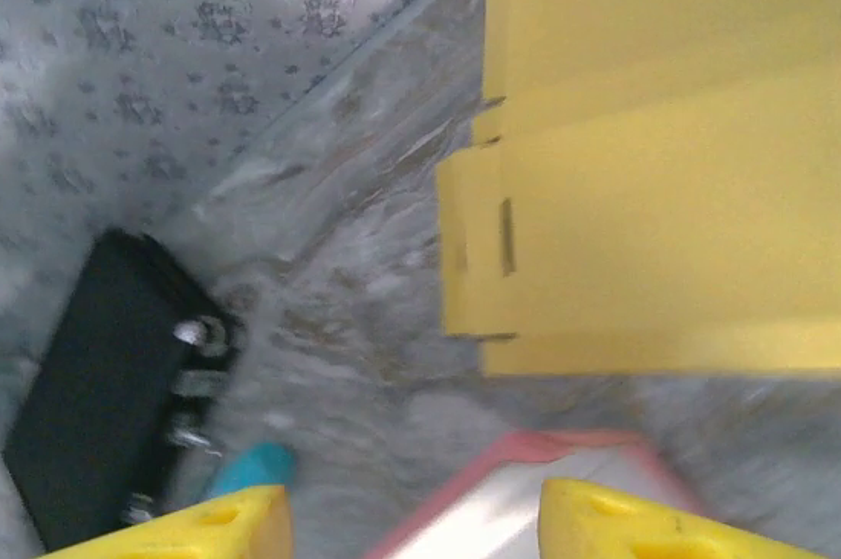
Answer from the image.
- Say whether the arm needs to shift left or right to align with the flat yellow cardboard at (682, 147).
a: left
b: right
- b
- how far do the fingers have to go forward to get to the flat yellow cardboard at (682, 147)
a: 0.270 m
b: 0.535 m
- a
